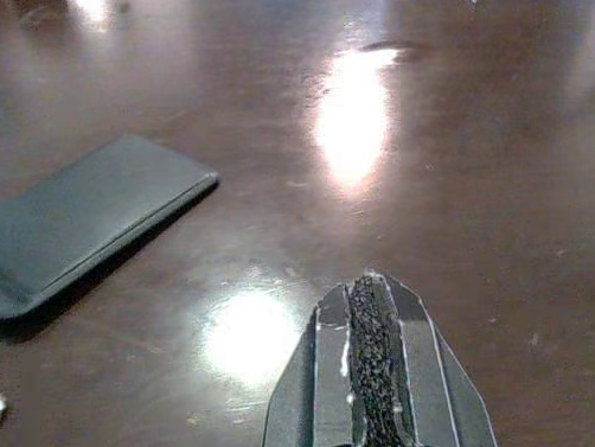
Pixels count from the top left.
Q: What is the depth value of the dark flat fob at <70, 221>?
A: About 18.8 cm
Q: What depth does the camera see the spot at <251, 177> at?
A: About 21.2 cm
Q: So how far is the dark flat fob at <70, 221> from the spot at <590, 402>?
A: About 18.5 cm
Q: How far back from the lens is the spot at <305, 251>?
A: About 17.6 cm
Q: Distance of the spot at <255, 199> relative to the spot at <480, 82>?
A: About 15.6 cm
Q: Based on this photo, what's the distance between the spot at <185, 346> and the spot at <305, 251>?
A: About 5.4 cm
Q: I need to know which of the spot at <520, 240> and the spot at <590, 402> is farther from the camera.
A: The spot at <520, 240>
